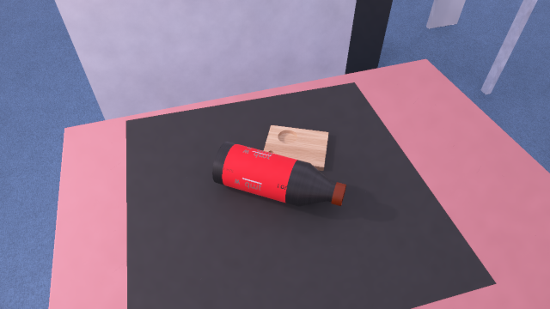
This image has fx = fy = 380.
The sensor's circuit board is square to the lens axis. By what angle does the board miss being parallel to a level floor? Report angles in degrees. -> 44
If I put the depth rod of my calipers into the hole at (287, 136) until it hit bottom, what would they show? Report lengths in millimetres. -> 7
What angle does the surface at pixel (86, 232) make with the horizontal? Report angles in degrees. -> 0
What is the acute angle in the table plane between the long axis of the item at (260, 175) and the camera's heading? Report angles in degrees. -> 70
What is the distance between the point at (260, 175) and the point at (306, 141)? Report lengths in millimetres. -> 137
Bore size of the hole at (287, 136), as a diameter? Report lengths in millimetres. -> 32
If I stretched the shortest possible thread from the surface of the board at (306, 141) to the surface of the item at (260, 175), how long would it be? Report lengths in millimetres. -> 19
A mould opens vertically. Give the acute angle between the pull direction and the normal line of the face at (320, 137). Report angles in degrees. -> 0
